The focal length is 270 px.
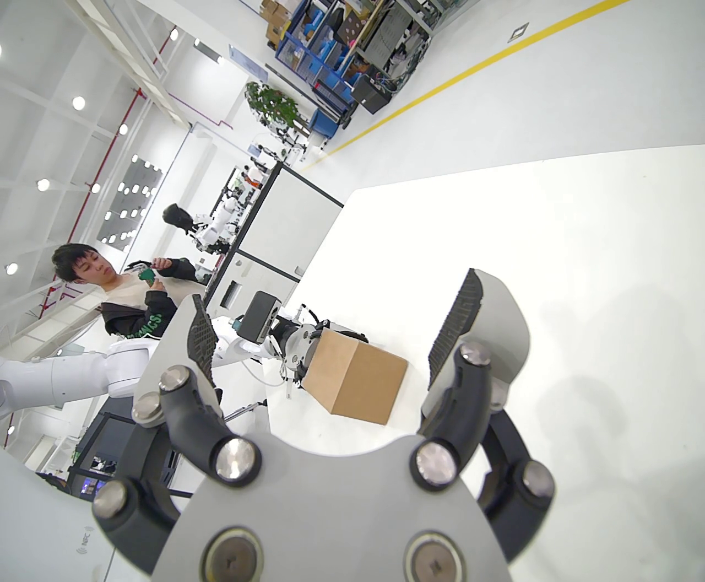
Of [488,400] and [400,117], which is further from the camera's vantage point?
[400,117]

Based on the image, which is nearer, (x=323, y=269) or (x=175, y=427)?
(x=175, y=427)

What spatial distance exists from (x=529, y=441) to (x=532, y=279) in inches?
5.54

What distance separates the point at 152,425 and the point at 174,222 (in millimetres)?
2435

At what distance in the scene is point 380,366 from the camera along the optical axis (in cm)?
30.7

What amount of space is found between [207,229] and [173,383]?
6.948ft

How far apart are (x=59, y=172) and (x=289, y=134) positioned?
12.598ft

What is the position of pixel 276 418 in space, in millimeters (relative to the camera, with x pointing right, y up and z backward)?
(-134, -282, -545)

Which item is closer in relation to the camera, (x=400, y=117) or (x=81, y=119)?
(x=400, y=117)

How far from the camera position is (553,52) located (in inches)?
47.86

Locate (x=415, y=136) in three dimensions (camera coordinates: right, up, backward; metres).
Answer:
(0.615, 1.199, -2.128)

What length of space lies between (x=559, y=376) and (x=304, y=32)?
19.535 ft

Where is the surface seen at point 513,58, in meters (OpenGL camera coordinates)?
(1.060, 1.370, -1.478)

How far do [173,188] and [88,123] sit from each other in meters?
1.575

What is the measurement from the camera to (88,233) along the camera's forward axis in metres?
4.919

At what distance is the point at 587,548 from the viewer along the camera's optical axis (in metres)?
0.135

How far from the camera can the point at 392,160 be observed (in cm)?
229.1

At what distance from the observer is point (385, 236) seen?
526mm

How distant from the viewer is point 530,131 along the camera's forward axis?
1.161 meters

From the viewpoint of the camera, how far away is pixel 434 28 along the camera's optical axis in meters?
2.951

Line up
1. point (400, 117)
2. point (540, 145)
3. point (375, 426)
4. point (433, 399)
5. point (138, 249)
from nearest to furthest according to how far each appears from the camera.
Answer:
1. point (433, 399)
2. point (375, 426)
3. point (540, 145)
4. point (400, 117)
5. point (138, 249)

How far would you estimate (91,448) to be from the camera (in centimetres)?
104.4

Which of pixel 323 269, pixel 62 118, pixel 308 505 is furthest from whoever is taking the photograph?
pixel 62 118
